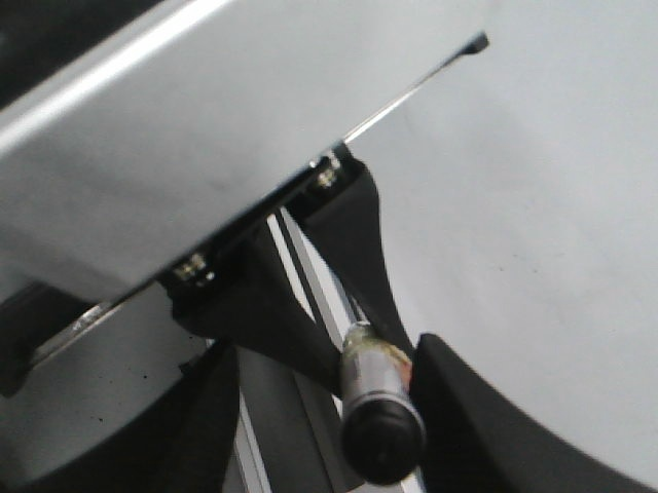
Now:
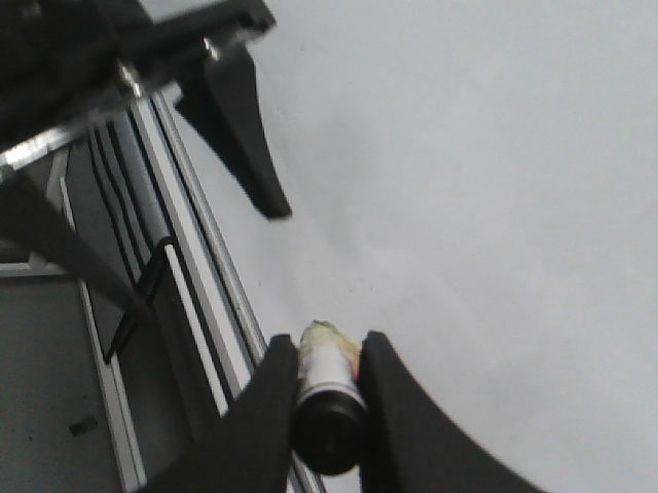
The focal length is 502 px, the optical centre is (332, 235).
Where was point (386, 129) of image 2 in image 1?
[558, 50]
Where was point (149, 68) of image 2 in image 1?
moved
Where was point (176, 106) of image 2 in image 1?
moved
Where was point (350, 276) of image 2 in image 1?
[495, 250]
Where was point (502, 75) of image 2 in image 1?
out of view
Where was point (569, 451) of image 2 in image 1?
out of view
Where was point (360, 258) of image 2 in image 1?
[512, 228]
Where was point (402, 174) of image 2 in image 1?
[585, 113]
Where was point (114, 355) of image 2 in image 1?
hidden
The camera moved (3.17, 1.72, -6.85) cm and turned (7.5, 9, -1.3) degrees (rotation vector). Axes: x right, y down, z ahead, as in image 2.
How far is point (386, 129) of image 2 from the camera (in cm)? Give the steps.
Same point in image 1: (558, 50)
Lens distortion: small
With the camera's turn undone = (558, 50) rotated by (-7.5, -9, 1.3) degrees = (465, 133)
Parallax in x = 465 - 386 = 79 px
Pixels from centre = 465 - 332 = 133 px
Depth = (focal length × move right - pixels from centre × move ahead) / parallax = (502 × 3.17 - 133 × (-6.85)) / 79 = (1591.34 - (-911.05)) / 79 = 2502.39 / 79 = 31.7 cm
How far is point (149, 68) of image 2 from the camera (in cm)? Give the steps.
Same point in image 1: it moved, so can't triangulate
Estimated depth ≈ 18.6 cm
